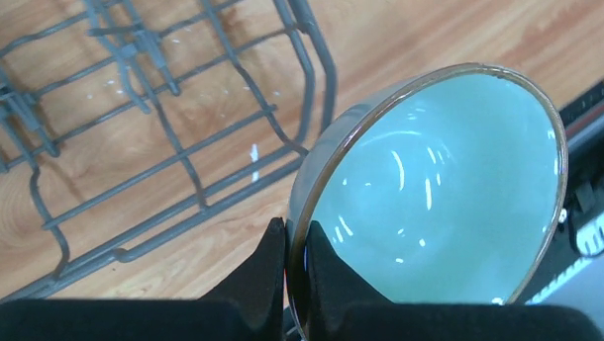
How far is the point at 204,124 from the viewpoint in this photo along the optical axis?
29.1 cm

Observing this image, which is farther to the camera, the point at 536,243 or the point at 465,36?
the point at 465,36

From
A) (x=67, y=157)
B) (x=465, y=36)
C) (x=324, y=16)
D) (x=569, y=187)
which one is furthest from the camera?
(x=569, y=187)

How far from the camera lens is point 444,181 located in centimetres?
18.4

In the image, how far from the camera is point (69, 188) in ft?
0.903

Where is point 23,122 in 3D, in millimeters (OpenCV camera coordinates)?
(-171, -30, 259)

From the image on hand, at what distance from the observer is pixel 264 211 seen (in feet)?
1.040

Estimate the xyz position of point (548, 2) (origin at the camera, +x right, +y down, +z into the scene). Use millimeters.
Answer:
(201, -137, 348)

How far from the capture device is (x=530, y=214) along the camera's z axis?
17.5cm

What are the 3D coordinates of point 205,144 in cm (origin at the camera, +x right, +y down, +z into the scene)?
(-6.7, -1.8, 29.4)

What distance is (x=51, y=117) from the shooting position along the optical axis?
0.865ft

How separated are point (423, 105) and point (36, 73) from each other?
0.753 feet

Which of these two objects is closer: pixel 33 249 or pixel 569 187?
pixel 33 249

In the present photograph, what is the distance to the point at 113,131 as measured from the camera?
276mm

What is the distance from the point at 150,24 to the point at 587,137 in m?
0.380

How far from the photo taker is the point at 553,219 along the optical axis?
6.75 inches

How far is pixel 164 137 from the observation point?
28.6 centimetres

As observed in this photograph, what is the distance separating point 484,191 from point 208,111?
0.185 m

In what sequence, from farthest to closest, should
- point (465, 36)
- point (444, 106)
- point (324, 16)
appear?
point (465, 36), point (324, 16), point (444, 106)

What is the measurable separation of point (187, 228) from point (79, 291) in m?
0.084

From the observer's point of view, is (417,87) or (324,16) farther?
(324,16)

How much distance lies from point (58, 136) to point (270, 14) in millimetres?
158

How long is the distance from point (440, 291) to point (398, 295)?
19 millimetres
